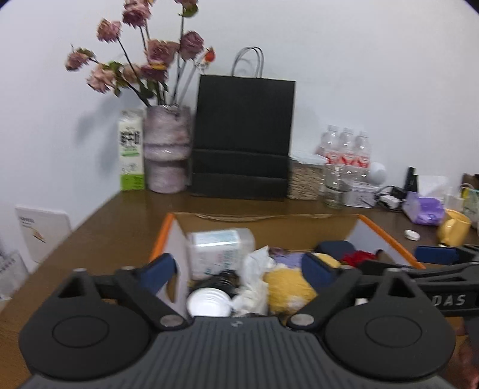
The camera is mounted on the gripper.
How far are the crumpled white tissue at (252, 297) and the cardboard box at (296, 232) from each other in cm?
18.5
